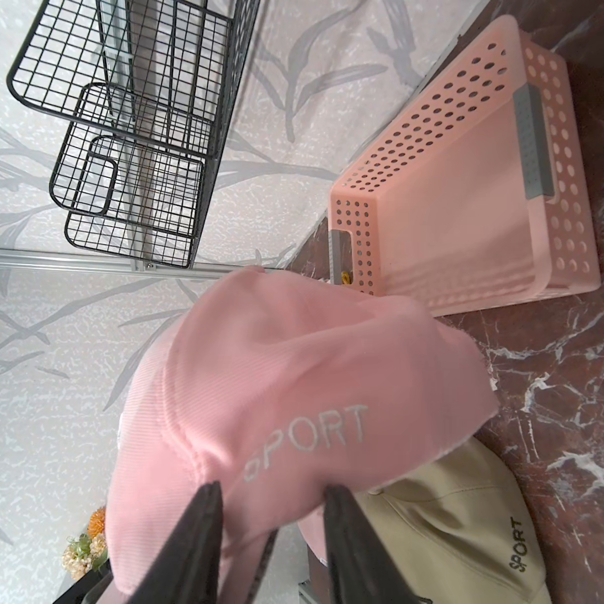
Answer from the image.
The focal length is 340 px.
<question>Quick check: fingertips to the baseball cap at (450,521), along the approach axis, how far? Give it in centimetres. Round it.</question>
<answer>13 centimeters</answer>
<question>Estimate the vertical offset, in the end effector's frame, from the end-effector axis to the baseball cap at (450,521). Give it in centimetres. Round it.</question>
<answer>22 centimeters down</answer>
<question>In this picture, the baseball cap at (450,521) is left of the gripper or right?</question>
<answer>right</answer>
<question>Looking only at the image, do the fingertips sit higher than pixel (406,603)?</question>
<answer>yes</answer>
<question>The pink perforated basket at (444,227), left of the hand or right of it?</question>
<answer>right</answer>
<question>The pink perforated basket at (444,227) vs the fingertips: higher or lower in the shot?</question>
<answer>higher</answer>
